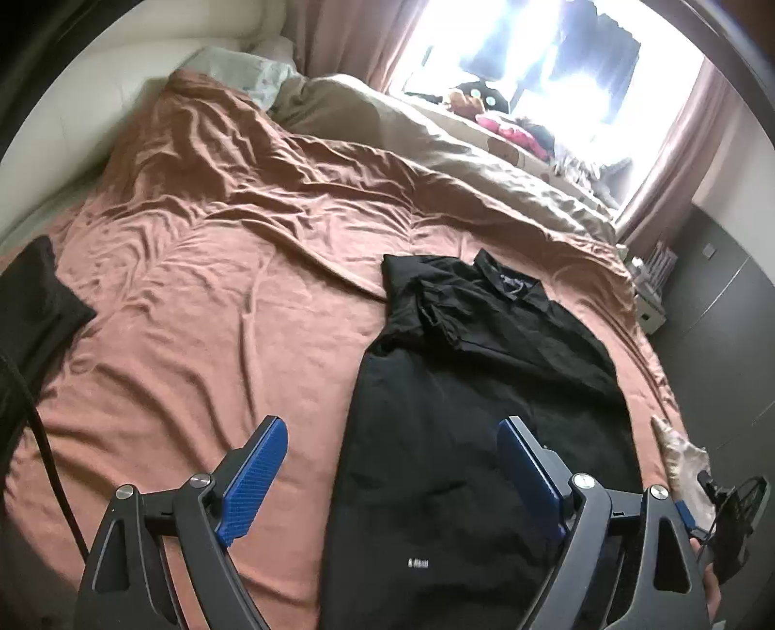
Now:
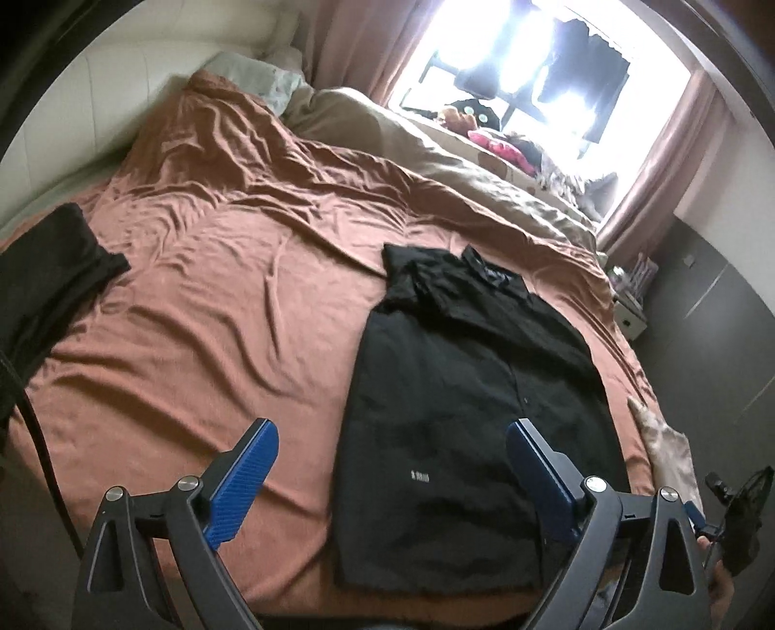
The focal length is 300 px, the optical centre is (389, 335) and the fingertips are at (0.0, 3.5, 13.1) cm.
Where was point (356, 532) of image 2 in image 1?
[346, 623]
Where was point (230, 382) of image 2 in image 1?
[201, 460]
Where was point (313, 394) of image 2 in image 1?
[297, 469]
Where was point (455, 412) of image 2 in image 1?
[463, 478]
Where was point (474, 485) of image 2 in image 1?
[479, 564]
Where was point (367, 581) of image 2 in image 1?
out of view
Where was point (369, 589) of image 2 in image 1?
out of view
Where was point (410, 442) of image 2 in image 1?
[408, 524]
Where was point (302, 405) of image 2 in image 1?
[284, 484]
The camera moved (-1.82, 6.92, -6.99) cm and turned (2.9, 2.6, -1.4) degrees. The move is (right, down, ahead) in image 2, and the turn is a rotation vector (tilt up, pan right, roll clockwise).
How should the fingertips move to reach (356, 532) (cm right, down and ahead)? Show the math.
Same point in image 1: (346, 623)
Lens distortion: too large to triangulate
Depth ≈ 20.2 cm
Right of the camera ≈ -2.6 cm
Down from the camera ≈ 15.8 cm
Offset = (right, down, depth) - fingertips = (-2.6, 15.8, 20.2) - (0.0, 3.5, 13.1) = (-2.6, 12.3, 7.1) cm
Between the fingers? no
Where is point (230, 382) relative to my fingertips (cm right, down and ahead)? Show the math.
Same point in image 1: (201, 460)
Lens distortion: too large to triangulate
Depth ≈ 26.6 cm
Right of the camera ≈ -15.9 cm
Down from the camera ≈ 4.6 cm
Offset = (right, down, depth) - fingertips = (-15.9, 4.6, 26.6) - (0.0, 3.5, 13.1) = (-15.9, 1.1, 13.5) cm
Between the fingers? no
